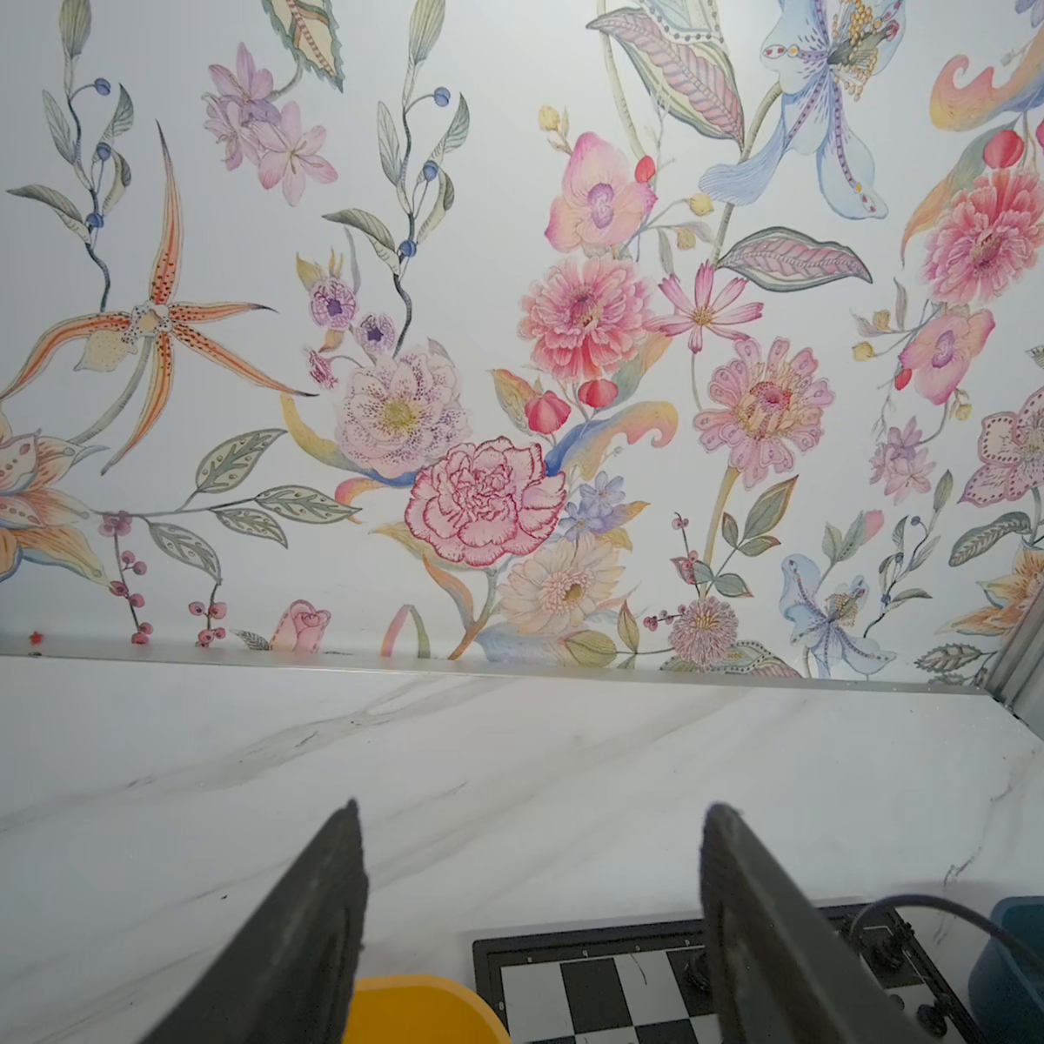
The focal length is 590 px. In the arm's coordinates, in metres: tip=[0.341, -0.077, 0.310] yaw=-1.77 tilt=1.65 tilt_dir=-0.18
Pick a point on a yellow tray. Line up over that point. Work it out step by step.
Yellow tray: at (406, 1009)
Where the gripper would land: below the picture
Gap right in the picture ≈ -0.009 m
Gap up in the picture ≈ 0.112 m
Picture right, in the arm's axes = (cos(yaw), sin(yaw)) = (cos(-1.77), sin(-1.77)) = (-0.198, -0.980)
Picture up, in the arm's axes = (-sin(yaw), cos(yaw)) = (0.980, -0.198)
Move = gap right * picture right + gap up * picture up = -0.009 * (-0.198, -0.980) + 0.112 * (0.980, -0.198) = (0.112, -0.013) m
Target = tip + move = (0.341, -0.077) + (0.112, -0.013) = (0.453, -0.090) m
Distance to move = sqrt(0.112^2 + (-0.013)^2) = 0.113 m
Lined up before the move (within 0.02 m)? 0.113 >= 0.02, so no
